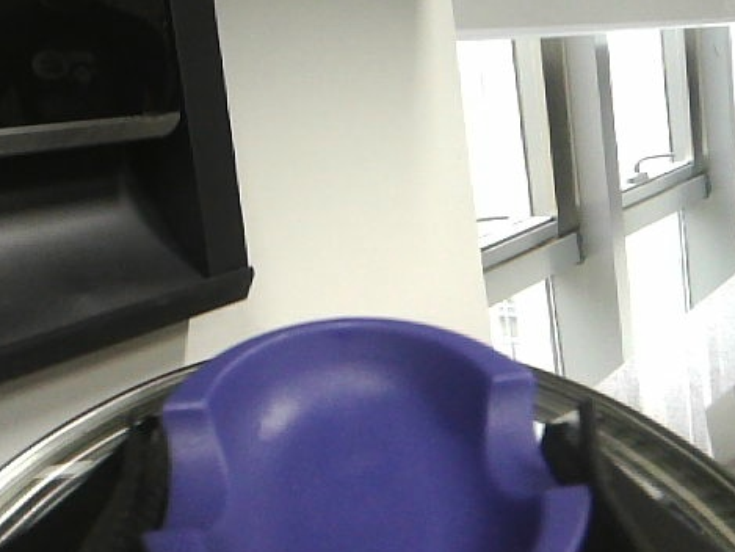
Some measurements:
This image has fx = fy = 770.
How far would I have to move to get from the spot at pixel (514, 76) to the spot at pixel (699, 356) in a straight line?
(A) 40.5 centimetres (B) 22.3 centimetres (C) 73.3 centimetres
(C) 73.3 centimetres
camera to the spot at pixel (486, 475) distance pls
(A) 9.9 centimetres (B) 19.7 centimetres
(A) 9.9 centimetres
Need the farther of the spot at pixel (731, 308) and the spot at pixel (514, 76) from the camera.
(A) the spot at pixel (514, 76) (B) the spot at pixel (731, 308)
(A) the spot at pixel (514, 76)
